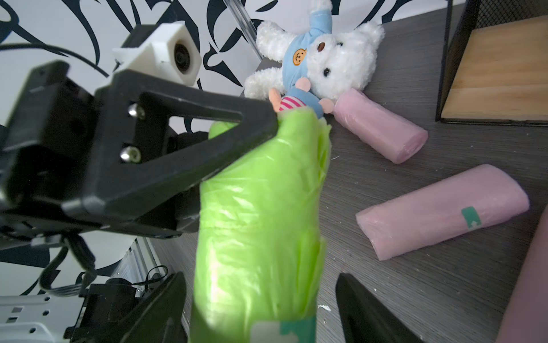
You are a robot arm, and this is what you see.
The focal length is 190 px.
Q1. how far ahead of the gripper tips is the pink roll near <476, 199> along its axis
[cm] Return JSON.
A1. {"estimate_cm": 8.8}

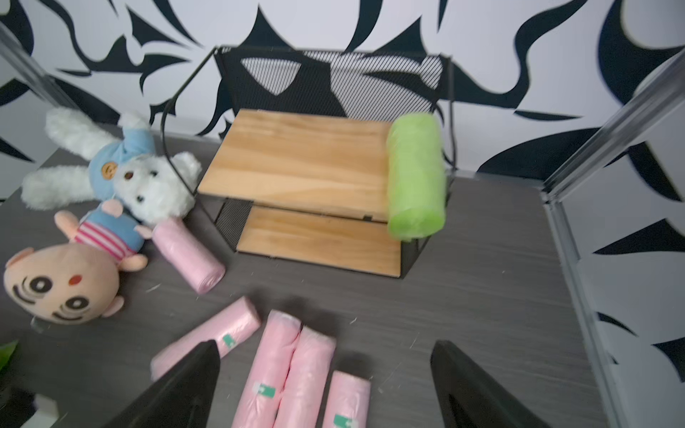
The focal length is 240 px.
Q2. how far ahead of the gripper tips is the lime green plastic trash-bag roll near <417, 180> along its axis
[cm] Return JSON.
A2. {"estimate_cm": 15.2}

